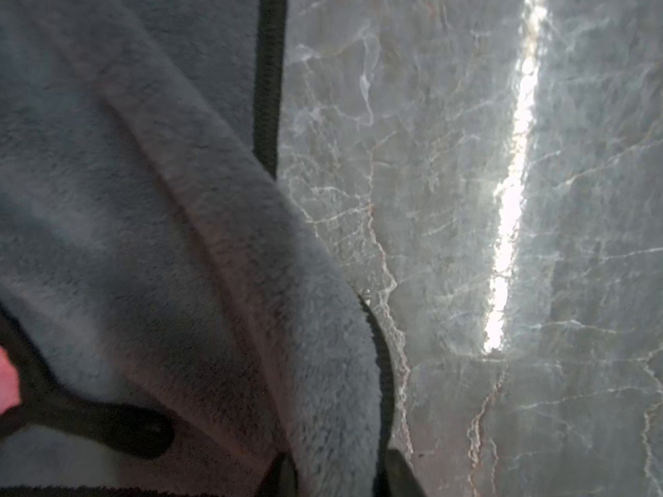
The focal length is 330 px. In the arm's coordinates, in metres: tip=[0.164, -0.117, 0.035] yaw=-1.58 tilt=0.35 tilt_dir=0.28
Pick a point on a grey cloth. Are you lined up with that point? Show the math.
Grey cloth: at (62, 106)
Going straight down, the gripper lands at: (346, 414)
Offset right in the picture ≈ -0.090 m
Offset up in the picture ≈ 0.099 m
Picture right, in the arm's axes = (cos(yaw), sin(yaw)) = (cos(-1.58), sin(-1.58)) = (-0.009, -1.000)
Picture up, in the arm's axes = (-sin(yaw), cos(yaw)) = (1.000, -0.009)
Move = offset right · picture right + offset up · picture up = -0.090 · (-0.009, -1.000) + 0.099 · (1.000, -0.009) = (0.100, 0.089) m
Target = tip + move = (0.164, -0.117) + (0.100, 0.089) = (0.264, -0.028) m
Distance to move = √(0.100² + 0.089²) = 0.134 m
Lined up (within 0.02 m)? 0.134 ≥ 0.02, so no
